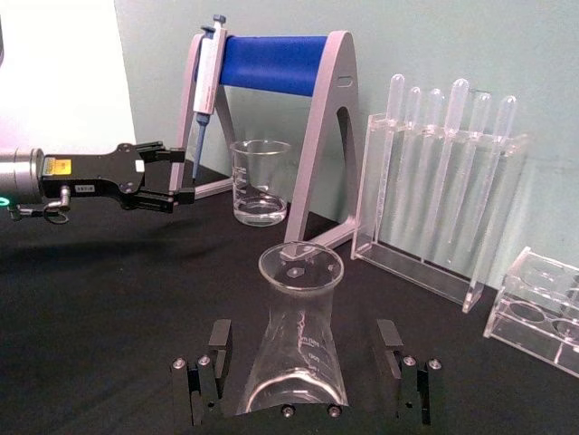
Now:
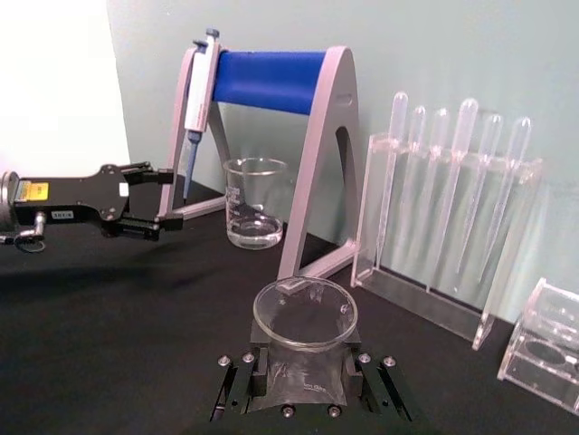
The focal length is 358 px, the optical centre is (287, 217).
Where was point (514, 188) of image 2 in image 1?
[500, 162]
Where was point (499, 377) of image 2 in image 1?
[486, 335]
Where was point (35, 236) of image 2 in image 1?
[62, 207]
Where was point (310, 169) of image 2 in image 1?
[313, 147]
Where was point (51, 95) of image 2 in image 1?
[60, 82]
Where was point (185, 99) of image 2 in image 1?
[192, 83]
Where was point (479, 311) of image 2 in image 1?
[469, 279]
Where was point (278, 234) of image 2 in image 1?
[282, 212]
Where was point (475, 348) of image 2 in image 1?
[465, 311]
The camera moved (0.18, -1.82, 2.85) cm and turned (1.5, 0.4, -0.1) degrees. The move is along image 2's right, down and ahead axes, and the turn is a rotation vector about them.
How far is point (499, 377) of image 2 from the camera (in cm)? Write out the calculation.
Match in image 1: (486, 335)
Lens distortion: small
Corrected for the turn = (486, 335) rotated by (-1.5, -0.4, 0.1) degrees = (484, 345)
Parallax in y = 345 - 377 = -32 px
Pixels from centre = 345 - 217 = 128 px
Depth = (focal length × move down - pixels from centre × move ahead) / parallax = (358 × (-1.82) - 128 × 2.85) / (-32) = (-651.56 - 364.8) / (-32) = -1016.36 / (-32) = 31.8 cm
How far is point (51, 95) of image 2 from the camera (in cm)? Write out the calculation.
Match in image 1: (60, 82)
Lens distortion: small
Corrected for the turn = (60, 82) rotated by (-1.5, -0.4, 0.1) degrees = (59, 92)
Parallax in x = 59 - 51 = 8 px, too small to triangulate
Depth by eye ≈ 84.9 cm
